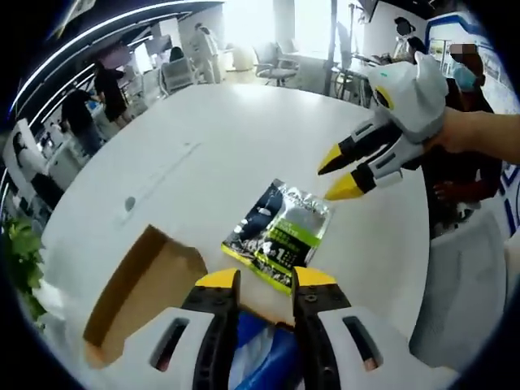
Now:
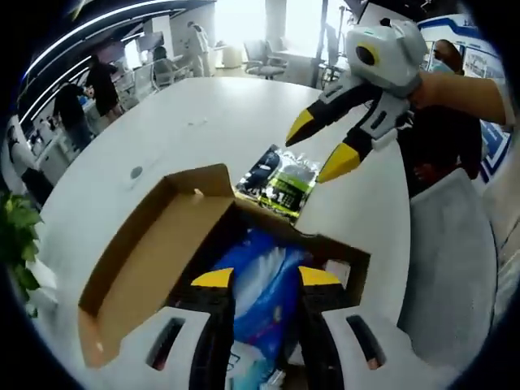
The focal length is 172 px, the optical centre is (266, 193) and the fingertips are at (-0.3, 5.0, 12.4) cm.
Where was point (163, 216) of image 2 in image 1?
[154, 265]
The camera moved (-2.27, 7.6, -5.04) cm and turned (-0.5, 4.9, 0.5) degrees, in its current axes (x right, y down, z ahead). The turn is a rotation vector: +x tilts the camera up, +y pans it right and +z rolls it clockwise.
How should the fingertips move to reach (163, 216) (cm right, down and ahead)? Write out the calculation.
Same point in image 1: (154, 265)
Lens distortion: too large to triangulate
Estimated depth ≈ 23.2 cm
Right of the camera ≈ -16.0 cm
Down from the camera ≈ 3.6 cm
Offset = (right, down, depth) - fingertips = (-16.0, 3.6, 23.2) - (-0.3, 5.0, 12.4) = (-15.7, -1.4, 10.8) cm
Between the fingers? no
